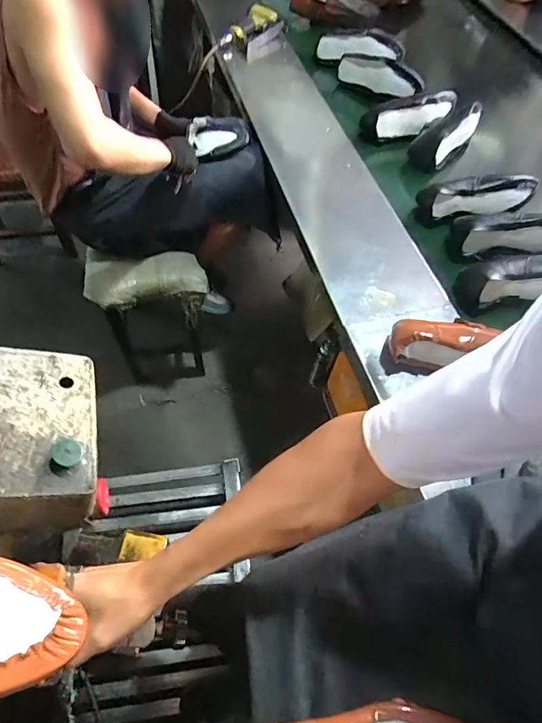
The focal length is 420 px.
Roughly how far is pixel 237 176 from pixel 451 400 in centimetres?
97.6

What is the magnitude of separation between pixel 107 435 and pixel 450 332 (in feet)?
3.453

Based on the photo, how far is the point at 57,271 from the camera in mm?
1779

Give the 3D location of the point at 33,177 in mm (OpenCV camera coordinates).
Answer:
(-563, -428, 997)

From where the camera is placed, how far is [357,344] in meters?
0.794

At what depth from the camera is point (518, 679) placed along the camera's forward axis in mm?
409

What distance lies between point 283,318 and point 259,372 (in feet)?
0.706

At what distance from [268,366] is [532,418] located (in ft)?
4.274

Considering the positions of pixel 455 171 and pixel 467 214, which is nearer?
pixel 467 214

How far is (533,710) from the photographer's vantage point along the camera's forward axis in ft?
1.292

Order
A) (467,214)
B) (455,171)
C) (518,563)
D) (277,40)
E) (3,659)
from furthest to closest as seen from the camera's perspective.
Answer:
1. (455,171)
2. (277,40)
3. (467,214)
4. (518,563)
5. (3,659)

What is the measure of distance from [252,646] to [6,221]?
2139 mm

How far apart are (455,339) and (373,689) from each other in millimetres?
533

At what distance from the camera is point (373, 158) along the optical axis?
1.173 m

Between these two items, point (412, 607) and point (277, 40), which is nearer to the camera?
point (412, 607)

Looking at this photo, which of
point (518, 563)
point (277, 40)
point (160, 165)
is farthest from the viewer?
point (277, 40)

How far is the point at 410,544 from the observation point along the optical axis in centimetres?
49.5

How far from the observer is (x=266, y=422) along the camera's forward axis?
1.555 m

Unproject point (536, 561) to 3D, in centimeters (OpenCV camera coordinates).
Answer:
(28.0, 21.6, 45.4)

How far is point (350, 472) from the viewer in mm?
367

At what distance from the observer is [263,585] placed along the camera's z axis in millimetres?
491

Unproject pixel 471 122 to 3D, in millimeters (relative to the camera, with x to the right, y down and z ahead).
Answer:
(511, -609, 1196)

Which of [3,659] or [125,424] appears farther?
[125,424]
